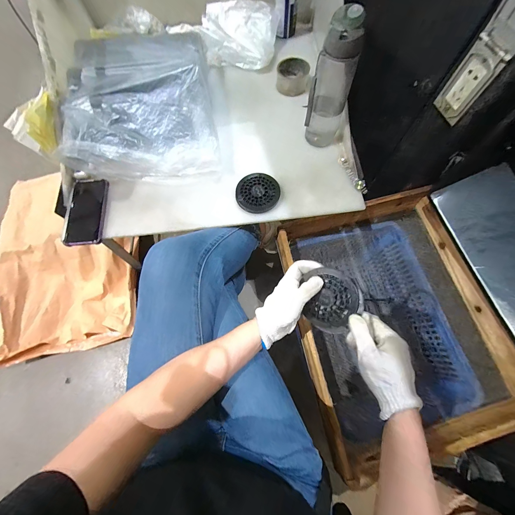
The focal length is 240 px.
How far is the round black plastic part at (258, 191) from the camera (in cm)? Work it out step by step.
Edge pixels: (235, 193), (280, 193)
Physical span ≈ 10.3 cm
Span in pixels = 280 − 235 = 45 px
Depth = focal length × physical span / span in pixels = 240 × 10.3 / 45 = 54.9 cm
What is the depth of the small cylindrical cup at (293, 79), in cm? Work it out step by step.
Edge pixels: (293, 57), (293, 97)
Physical span ≈ 11.0 cm
Span in pixels = 97 − 57 = 40 px
Depth = focal length × physical span / span in pixels = 240 × 11.0 / 40 = 66.0 cm
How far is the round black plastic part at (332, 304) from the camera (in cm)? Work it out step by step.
Edge pixels: (331, 268), (331, 333)
Physical span ≈ 10.8 cm
Span in pixels = 333 − 268 = 65 px
Depth = focal length × physical span / span in pixels = 240 × 10.8 / 65 = 39.9 cm
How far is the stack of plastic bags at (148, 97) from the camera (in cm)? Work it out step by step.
Edge pixels: (61, 106), (212, 105)
Physical span ≈ 36.5 cm
Span in pixels = √((212 − 61)² + (106 − 105)²) = 151 px
Depth = focal length × physical span / span in pixels = 240 × 36.5 / 151 = 58.0 cm
